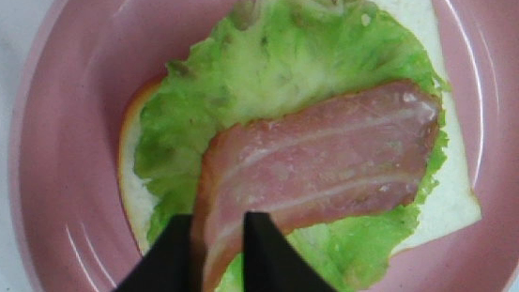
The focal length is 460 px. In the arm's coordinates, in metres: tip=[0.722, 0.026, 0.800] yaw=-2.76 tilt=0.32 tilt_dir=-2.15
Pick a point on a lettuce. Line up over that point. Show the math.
Lettuce: pixel (290, 49)
Where the gripper would land: (216, 246)
Error right in the picture: about 0.034 m
Error up in the picture: about 0.050 m
Picture right, in the arm's axes = (cos(yaw), sin(yaw)) = (cos(-2.76), sin(-2.76)) = (-0.928, -0.372)
Picture up, in the arm's axes = (-sin(yaw), cos(yaw)) = (0.372, -0.928)
Move = error right * picture right + error up * picture up = 0.034 * (-0.928, -0.372) + 0.050 * (0.372, -0.928) = (-0.013, -0.059) m
Target = tip + move = (0.722, 0.026) + (-0.013, -0.059) = (0.709, -0.033) m
Distance to move = sqrt((-0.013)^2 + (-0.059)^2) = 0.060 m
Already lined up (within 0.02 m)? 0.060 >= 0.02, so no
